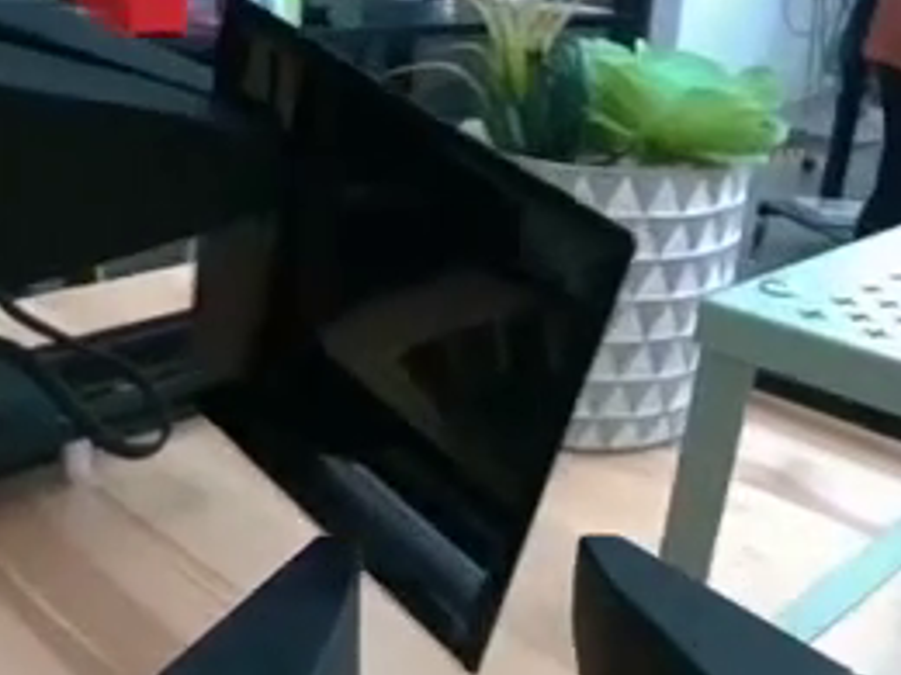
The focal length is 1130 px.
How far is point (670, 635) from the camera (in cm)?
8.1
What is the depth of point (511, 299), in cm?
11.3
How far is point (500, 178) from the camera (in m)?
0.111
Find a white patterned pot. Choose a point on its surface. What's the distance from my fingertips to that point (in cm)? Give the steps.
Where the fingertips would meet: at (477, 575), depth ≈ 10.9 cm
White patterned pot: at (680, 209), depth ≈ 45.2 cm
Ahead = object depth - fingertip depth = 45.2 - 10.9 = 34.3 cm
Right of the fingertips ≈ 11.5 cm
Down from the fingertips ≈ -8.9 cm
Total distance = √(ahead² + right² + down²) = √(34.3² + 11.5² + (-8.9)²) = 37.3 cm
